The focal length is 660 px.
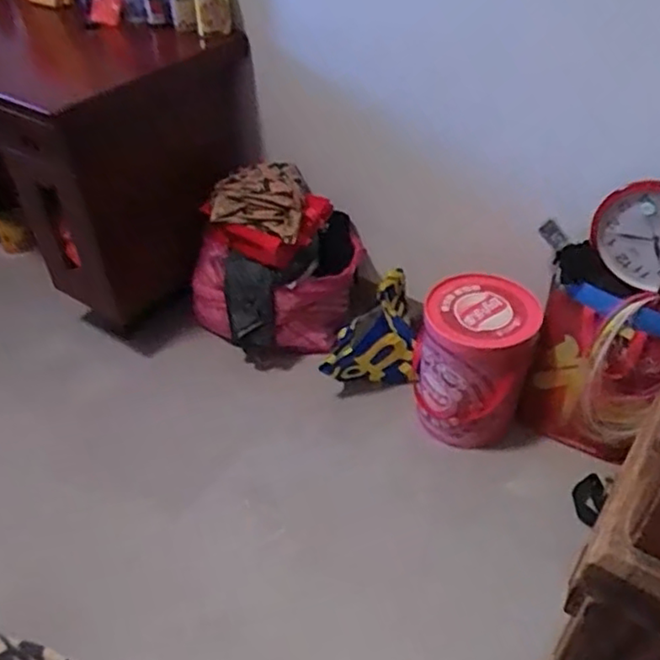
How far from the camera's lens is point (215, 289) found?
1.822 metres

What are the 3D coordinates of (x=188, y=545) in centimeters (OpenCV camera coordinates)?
(-43.3, 65.7, 202.3)

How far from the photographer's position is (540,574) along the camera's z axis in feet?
5.535

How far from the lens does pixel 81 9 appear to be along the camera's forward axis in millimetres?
1880

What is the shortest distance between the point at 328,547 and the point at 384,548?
17.2 centimetres

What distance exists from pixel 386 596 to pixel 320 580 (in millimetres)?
204

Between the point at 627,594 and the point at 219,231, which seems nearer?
the point at 627,594

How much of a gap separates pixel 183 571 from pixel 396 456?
2.507 feet

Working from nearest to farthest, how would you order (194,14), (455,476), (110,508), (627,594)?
(627,594)
(194,14)
(455,476)
(110,508)

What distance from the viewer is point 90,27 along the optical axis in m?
1.912

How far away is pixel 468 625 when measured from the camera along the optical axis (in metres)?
1.746

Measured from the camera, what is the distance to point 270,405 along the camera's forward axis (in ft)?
6.339

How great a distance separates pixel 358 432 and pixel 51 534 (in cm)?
114.0

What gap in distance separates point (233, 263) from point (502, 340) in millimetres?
734

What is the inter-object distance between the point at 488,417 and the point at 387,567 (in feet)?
2.002

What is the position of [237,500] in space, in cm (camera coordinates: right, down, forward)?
(-28.3, 52.3, 203.0)

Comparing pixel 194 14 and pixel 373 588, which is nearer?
pixel 194 14

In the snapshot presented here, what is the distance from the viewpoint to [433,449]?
1.840 m

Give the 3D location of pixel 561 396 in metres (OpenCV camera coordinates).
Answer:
(0.540, 0.156, 1.541)

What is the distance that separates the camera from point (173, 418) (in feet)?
6.713

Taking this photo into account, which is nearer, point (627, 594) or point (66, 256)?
point (627, 594)

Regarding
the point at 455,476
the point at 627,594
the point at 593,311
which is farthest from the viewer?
the point at 455,476

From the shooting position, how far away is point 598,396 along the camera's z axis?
1485mm
